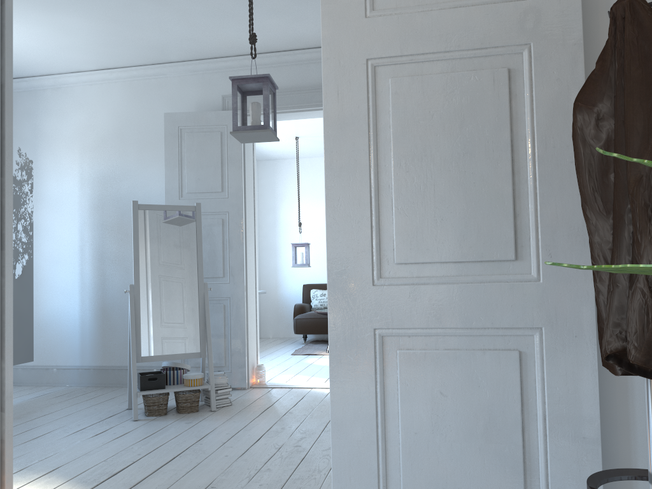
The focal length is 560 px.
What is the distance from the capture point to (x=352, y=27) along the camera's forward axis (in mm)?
1520

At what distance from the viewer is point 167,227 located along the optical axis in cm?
410

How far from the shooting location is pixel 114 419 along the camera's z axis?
3.76m

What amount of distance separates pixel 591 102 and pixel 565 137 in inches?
12.2

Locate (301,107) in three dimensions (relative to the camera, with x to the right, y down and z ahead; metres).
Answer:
(-0.21, -1.23, 4.72)

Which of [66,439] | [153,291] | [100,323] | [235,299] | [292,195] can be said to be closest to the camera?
[66,439]

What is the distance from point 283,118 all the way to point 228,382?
2309mm

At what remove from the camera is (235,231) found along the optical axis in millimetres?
4733

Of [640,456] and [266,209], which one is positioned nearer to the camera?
[640,456]

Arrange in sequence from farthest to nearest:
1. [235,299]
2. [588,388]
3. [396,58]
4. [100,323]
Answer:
[100,323], [235,299], [396,58], [588,388]

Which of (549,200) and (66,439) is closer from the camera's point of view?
(549,200)

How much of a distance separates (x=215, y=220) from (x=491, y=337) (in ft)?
11.8

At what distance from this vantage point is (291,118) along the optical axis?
194 inches

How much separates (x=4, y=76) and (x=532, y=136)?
1.90 meters

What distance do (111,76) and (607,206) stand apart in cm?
488

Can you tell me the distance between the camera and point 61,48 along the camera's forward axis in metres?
4.55

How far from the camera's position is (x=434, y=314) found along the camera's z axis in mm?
1450

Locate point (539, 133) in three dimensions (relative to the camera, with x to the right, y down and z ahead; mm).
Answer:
(537, -305, 1419)

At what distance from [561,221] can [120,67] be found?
4584 millimetres

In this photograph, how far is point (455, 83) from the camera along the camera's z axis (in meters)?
1.46

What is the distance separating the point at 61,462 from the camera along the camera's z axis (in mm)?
2881

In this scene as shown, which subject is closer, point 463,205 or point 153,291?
point 463,205

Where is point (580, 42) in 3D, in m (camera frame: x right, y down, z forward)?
(0.64, -0.53, 1.41)
